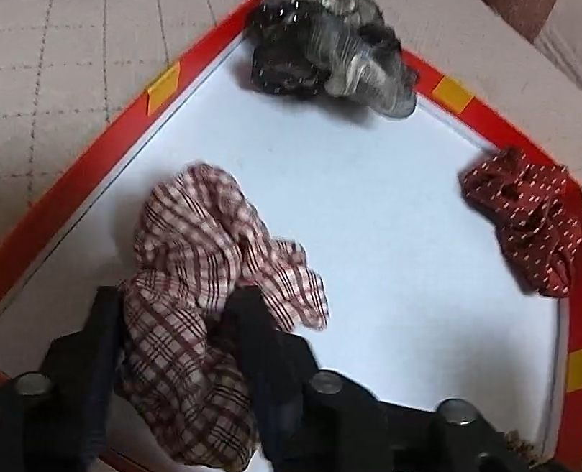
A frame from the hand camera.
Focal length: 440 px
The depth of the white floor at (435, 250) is 21.6 centimetres.
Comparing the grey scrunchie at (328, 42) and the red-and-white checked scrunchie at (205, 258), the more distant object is the grey scrunchie.
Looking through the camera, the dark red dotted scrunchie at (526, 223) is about 22.8 centimetres away.
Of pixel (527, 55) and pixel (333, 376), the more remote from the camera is pixel (527, 55).
